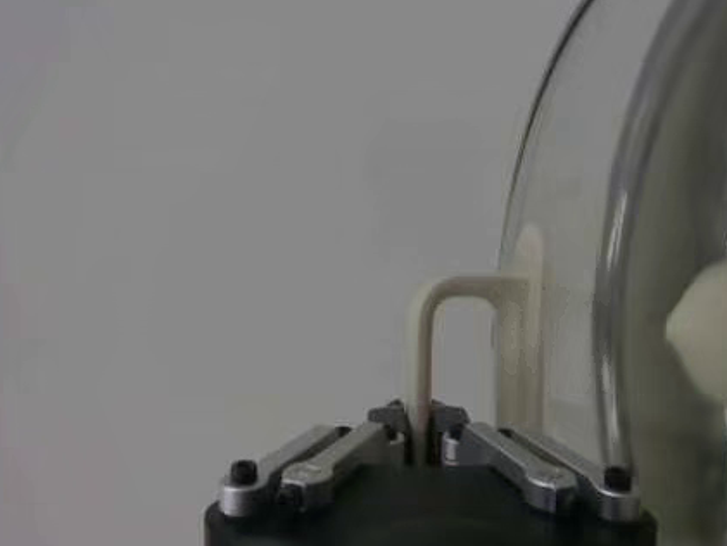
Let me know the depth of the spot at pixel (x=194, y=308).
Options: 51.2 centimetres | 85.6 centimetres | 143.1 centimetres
51.2 centimetres
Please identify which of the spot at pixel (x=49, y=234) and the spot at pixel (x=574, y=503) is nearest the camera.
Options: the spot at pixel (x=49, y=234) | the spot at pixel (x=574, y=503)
the spot at pixel (x=574, y=503)
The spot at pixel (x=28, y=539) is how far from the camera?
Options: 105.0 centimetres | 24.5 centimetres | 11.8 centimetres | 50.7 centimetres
50.7 centimetres
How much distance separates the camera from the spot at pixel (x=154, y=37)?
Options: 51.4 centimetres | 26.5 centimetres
51.4 centimetres
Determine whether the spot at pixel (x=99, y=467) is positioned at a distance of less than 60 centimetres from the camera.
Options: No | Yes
Yes
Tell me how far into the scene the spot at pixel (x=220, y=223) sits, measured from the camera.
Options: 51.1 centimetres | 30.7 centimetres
51.1 centimetres
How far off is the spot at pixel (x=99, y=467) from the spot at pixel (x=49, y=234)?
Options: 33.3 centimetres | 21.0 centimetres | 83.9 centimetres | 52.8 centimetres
21.0 centimetres
